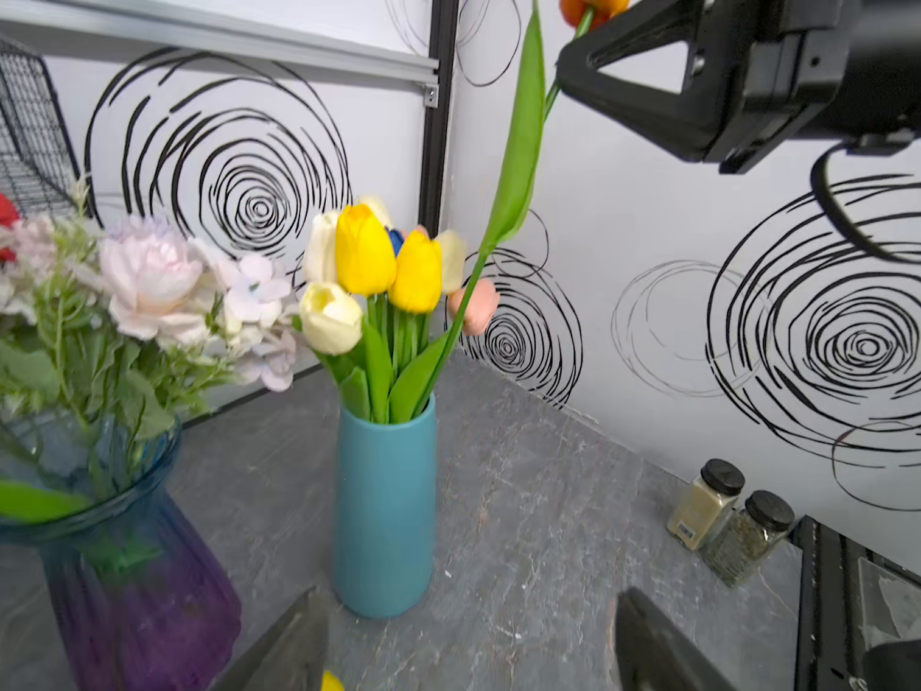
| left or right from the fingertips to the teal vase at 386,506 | Left. |
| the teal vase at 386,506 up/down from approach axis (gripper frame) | Down 143 millimeters. |
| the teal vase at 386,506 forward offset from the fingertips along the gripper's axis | 175 millimeters. |
